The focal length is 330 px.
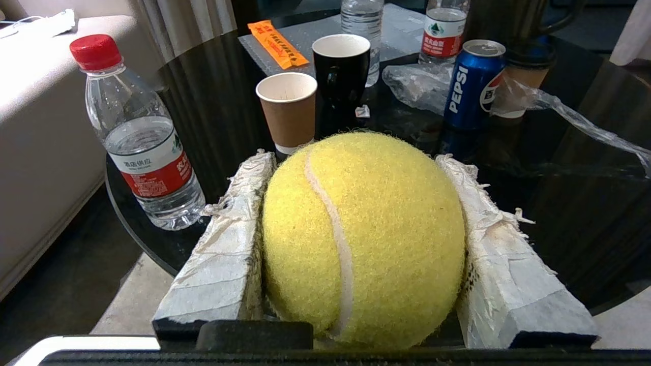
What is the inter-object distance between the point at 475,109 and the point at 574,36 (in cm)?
153.7

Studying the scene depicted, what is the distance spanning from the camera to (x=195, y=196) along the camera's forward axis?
1.240ft

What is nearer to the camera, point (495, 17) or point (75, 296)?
point (495, 17)

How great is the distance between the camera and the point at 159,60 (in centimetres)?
107.4

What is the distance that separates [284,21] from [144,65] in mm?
475

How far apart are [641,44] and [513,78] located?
4.857ft

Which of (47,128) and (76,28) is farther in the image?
(76,28)

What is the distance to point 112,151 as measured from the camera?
0.991 ft

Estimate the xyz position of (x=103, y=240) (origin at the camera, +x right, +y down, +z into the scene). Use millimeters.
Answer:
(-633, 157, 929)

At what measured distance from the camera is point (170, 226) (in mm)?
377

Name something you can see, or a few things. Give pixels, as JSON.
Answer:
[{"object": "tennis ball", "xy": [363, 239]}]

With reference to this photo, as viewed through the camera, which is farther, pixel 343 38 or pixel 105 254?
pixel 105 254

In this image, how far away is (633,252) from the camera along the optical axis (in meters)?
0.340

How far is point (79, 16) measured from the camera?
3.242ft

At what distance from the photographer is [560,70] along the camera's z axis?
619mm

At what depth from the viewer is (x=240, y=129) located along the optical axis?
0.531 metres

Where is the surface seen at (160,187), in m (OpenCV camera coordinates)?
(-0.169, 0.002, 0.335)

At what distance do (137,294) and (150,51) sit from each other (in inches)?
28.98
